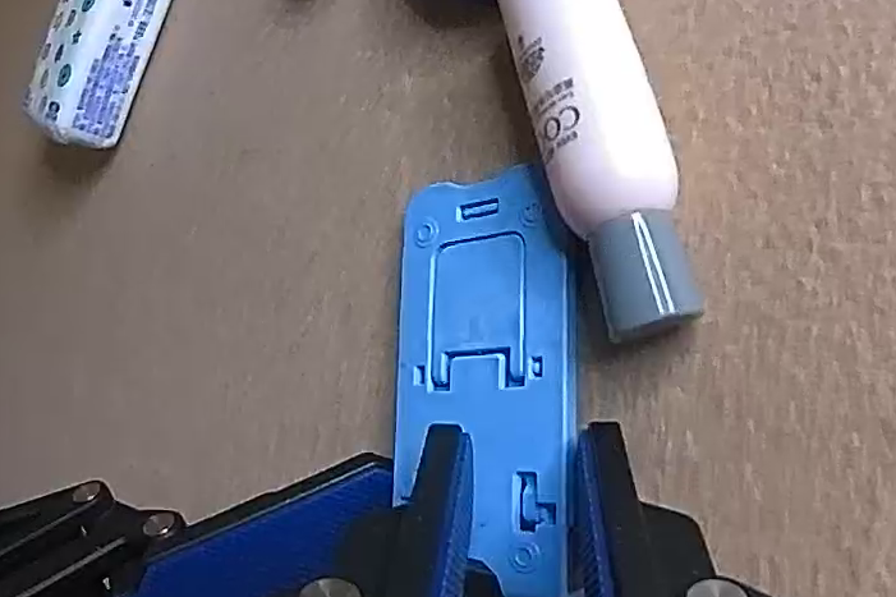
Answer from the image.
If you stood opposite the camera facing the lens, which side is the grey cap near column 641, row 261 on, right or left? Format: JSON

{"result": "left"}

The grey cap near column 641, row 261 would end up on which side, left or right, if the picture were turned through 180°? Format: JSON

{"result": "left"}

